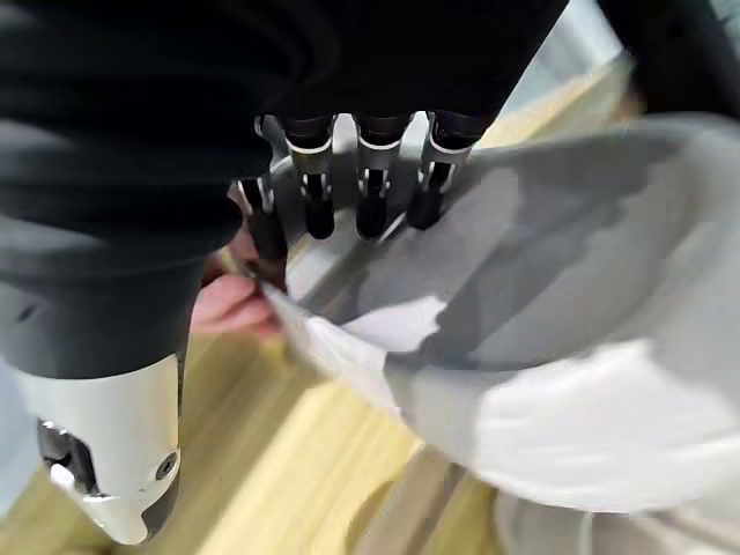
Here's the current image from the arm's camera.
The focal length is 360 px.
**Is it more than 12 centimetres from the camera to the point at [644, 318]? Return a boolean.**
false

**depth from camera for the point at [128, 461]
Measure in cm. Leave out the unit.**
7.7

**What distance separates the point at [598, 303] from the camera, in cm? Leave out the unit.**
11.3

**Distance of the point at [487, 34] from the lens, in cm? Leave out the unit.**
6.5

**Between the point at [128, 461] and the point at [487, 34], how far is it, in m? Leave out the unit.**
0.109

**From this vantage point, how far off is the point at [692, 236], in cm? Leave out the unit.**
9.3

